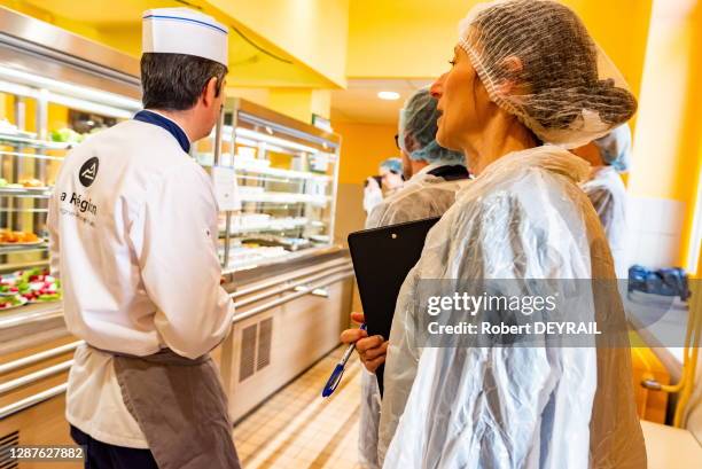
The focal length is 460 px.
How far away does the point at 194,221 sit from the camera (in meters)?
1.13

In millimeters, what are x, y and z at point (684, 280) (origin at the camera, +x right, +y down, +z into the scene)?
(2280, 314, 3127)

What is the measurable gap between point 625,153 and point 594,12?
7.00 feet

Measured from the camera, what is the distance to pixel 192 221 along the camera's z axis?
3.71 ft

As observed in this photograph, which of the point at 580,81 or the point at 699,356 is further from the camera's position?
the point at 699,356

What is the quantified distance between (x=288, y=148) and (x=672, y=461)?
297 centimetres

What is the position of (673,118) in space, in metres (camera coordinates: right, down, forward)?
(2.33, -0.84, 3.30)

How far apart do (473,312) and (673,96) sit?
349 centimetres

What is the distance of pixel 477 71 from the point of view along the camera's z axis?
905 millimetres

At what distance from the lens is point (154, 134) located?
116cm

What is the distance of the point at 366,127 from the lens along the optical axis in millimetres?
7207

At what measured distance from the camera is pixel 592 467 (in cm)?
80

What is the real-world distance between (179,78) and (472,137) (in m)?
0.81

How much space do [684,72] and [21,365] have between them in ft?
13.7

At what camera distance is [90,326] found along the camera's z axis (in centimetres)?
112

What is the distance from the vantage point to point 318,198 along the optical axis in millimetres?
3936

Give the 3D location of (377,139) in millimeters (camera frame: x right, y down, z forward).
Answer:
(424, -1498, 7188)

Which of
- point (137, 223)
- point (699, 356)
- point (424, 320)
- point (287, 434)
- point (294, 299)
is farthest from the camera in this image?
point (294, 299)

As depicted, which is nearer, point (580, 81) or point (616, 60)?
point (580, 81)

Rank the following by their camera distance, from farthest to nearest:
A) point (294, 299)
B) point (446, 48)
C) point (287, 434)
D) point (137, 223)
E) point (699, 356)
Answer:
1. point (446, 48)
2. point (294, 299)
3. point (287, 434)
4. point (699, 356)
5. point (137, 223)

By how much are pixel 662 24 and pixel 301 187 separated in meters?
2.94

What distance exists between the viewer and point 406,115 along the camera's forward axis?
5.90 ft

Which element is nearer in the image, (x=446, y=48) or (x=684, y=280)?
(x=684, y=280)
